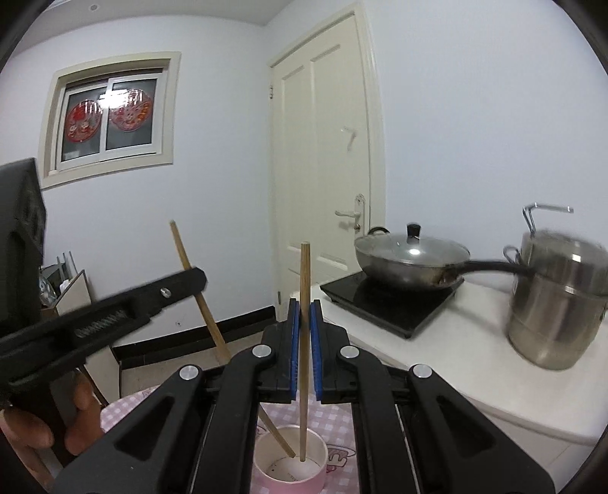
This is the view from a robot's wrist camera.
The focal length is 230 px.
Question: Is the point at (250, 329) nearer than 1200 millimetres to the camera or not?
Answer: no

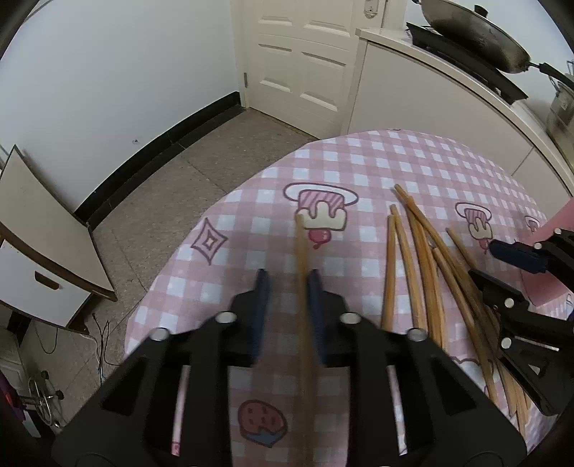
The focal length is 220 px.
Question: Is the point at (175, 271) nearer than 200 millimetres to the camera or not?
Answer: yes

